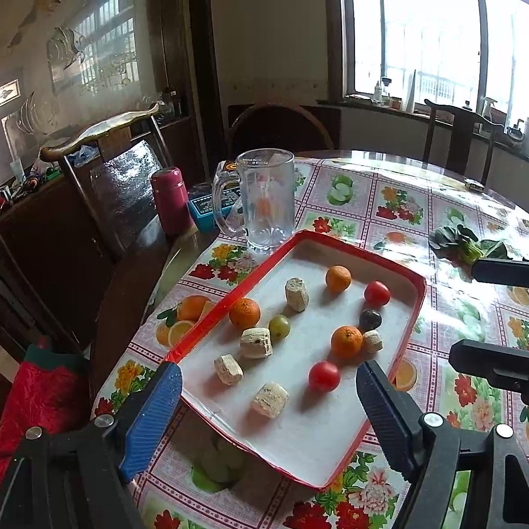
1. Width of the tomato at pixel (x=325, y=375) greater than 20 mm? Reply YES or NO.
YES
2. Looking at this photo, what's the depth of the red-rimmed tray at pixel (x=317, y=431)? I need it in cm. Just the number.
23.6
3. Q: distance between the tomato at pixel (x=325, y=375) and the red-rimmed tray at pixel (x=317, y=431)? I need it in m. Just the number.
0.056
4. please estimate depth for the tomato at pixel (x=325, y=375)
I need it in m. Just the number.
0.251
